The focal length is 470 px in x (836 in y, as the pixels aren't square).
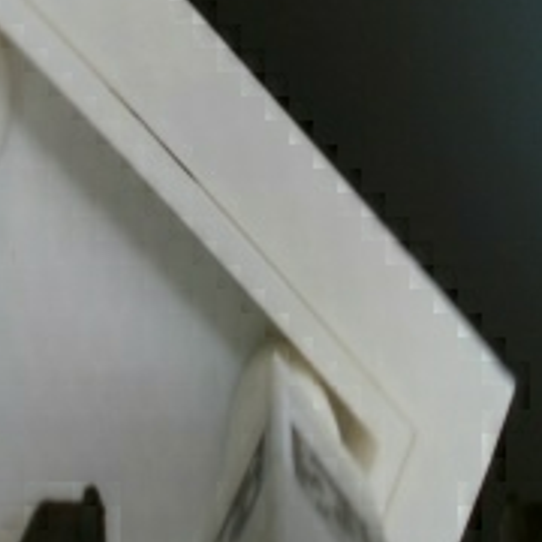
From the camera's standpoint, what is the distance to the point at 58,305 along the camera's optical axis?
0.493 feet

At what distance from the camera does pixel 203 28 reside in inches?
4.83

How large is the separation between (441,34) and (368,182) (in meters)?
0.035

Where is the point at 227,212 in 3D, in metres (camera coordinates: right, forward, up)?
(-0.012, 0.125, 0.009)

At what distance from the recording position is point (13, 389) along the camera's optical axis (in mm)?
151

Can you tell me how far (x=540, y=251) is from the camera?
0.159 metres

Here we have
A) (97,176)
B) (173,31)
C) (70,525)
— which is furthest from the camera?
(97,176)

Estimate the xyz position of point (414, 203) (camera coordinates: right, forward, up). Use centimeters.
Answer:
(4.7, 15.5, 1.2)

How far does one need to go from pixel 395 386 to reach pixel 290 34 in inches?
2.71

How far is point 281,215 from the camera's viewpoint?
12.6 cm

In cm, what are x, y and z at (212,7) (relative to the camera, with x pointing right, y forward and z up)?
(-1.8, 14.8, 4.6)

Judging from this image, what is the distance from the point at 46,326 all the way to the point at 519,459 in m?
0.158

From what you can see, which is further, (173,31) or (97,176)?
(97,176)

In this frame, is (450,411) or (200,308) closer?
(450,411)

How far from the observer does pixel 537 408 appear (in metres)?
0.162

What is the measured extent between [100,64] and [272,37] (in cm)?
5.3

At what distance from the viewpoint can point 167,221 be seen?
0.150 meters

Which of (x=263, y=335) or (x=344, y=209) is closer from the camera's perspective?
(x=344, y=209)

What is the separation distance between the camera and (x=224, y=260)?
126 millimetres

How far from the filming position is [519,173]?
6.17 inches

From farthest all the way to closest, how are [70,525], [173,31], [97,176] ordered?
[97,176] → [173,31] → [70,525]

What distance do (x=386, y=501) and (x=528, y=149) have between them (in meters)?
0.082

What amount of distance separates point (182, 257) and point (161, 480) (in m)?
0.042
